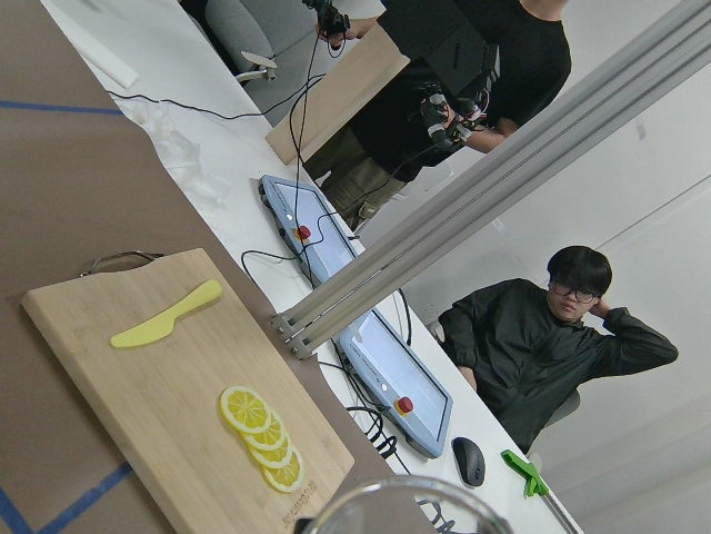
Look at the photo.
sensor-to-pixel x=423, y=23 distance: 1.13 metres
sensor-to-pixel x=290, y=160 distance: 1.32 metres
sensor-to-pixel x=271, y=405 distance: 0.58 metres
